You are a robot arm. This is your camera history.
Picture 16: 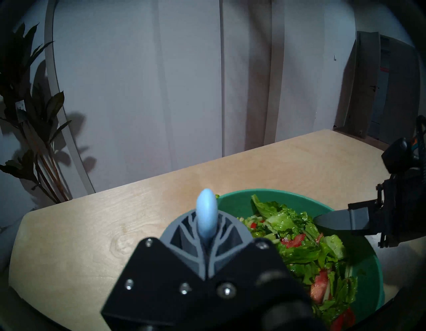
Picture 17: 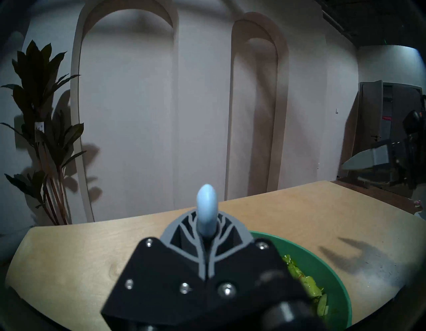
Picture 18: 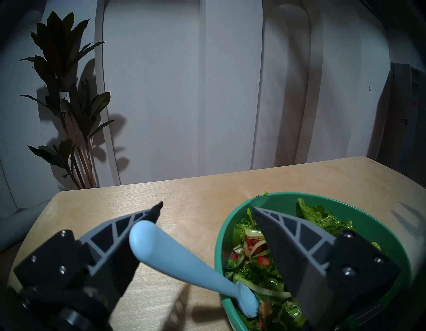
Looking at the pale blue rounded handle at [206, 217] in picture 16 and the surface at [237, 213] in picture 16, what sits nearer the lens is the pale blue rounded handle at [206, 217] in picture 16.
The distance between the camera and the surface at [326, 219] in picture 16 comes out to 197 millimeters.
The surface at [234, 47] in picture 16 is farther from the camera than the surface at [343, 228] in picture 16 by 1344 millimeters.
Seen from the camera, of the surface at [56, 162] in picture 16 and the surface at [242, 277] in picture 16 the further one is the surface at [56, 162] in picture 16.
